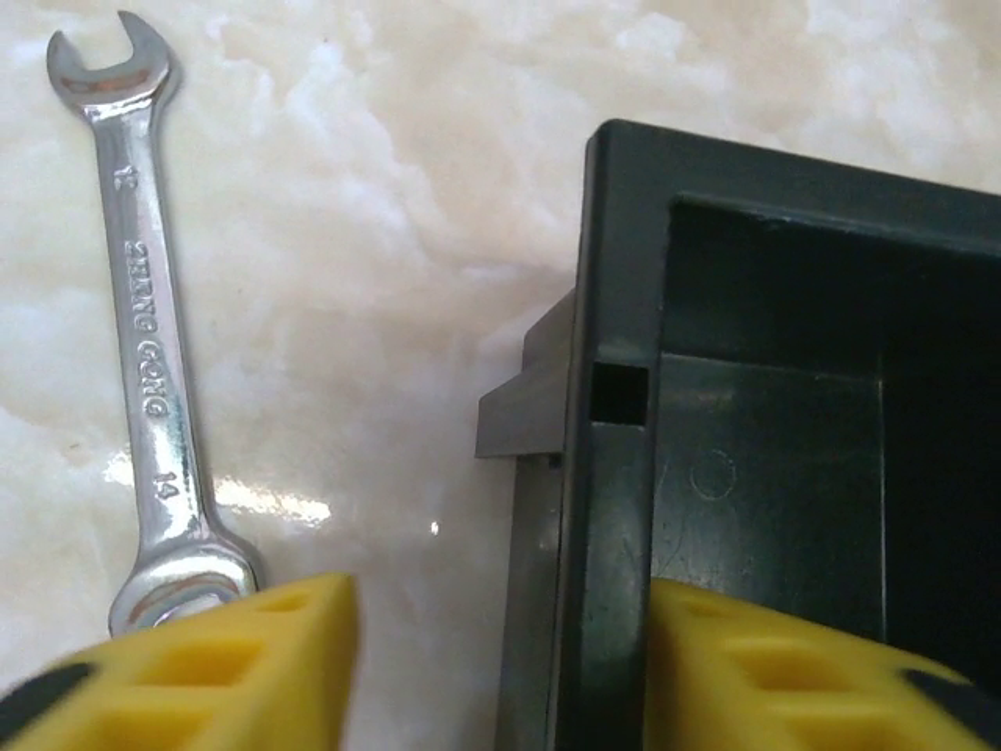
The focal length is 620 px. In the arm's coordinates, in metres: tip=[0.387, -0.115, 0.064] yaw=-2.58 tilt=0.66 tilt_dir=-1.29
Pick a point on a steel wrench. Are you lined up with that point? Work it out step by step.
Steel wrench: at (149, 360)
Going straight down, the gripper lands at: (495, 605)
Offset right in the image ≈ -0.067 m
Offset up in the image ≈ 0.045 m
Image right, in the arm's axes = (cos(yaw), sin(yaw)) = (cos(-2.58), sin(-2.58)) = (-0.846, -0.533)
Image up, in the arm's axes = (-sin(yaw), cos(yaw)) = (0.533, -0.846)
Move = offset right * image right + offset up * image up = -0.067 * (-0.846, -0.533) + 0.045 * (0.533, -0.846) = (0.081, -0.002) m
New position = tip + move = (0.387, -0.115) + (0.081, -0.002) = (0.468, -0.117) m
Distance to move = sqrt(0.081^2 + (-0.002)^2) = 0.081 m
Lined up (within 0.02 m)? 0.081 >= 0.02, so no
